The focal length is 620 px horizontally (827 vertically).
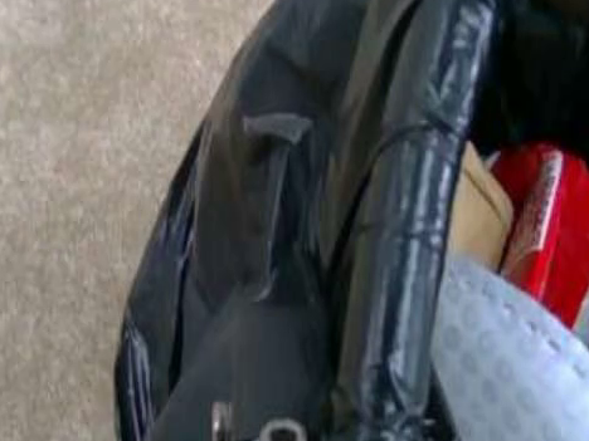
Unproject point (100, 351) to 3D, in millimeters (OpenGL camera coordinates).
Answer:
(-141, -71, -437)

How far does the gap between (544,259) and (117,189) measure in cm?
37.8

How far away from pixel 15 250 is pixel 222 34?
24.2cm

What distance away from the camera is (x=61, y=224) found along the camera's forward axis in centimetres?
46.2

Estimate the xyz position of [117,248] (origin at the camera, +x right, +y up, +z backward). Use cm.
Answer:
(-13.7, -1.6, -47.0)

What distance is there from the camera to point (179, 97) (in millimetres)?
538

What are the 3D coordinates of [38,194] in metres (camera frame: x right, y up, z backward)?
(-0.197, 0.015, -0.465)

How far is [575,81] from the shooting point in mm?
221

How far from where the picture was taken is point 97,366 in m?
0.433

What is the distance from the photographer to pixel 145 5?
0.563 metres

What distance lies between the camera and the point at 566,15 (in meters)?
0.204

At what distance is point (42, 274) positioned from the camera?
443mm

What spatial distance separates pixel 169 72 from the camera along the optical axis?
1.789ft

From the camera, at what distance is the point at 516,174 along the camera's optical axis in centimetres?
20.3
